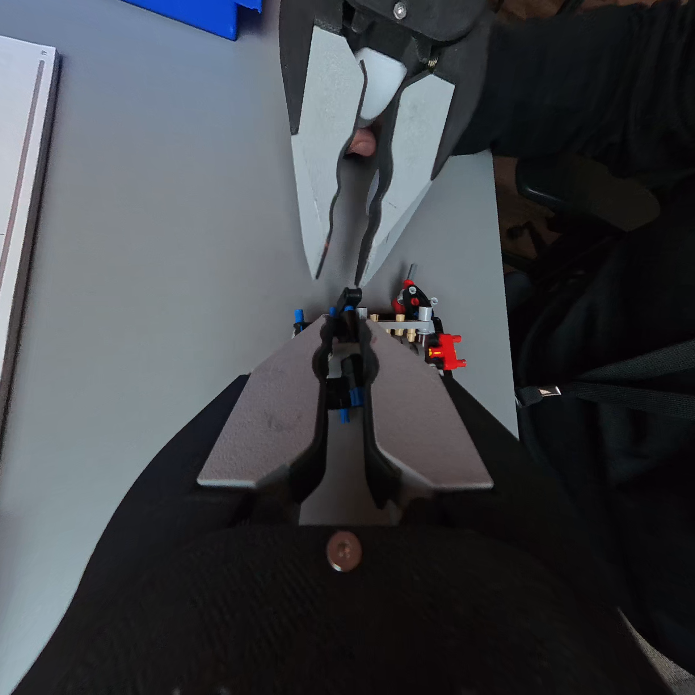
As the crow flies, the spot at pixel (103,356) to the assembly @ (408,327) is 0.158 m.
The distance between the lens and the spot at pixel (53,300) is 0.146 m.
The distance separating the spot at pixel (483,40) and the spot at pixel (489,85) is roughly 0.123 m.
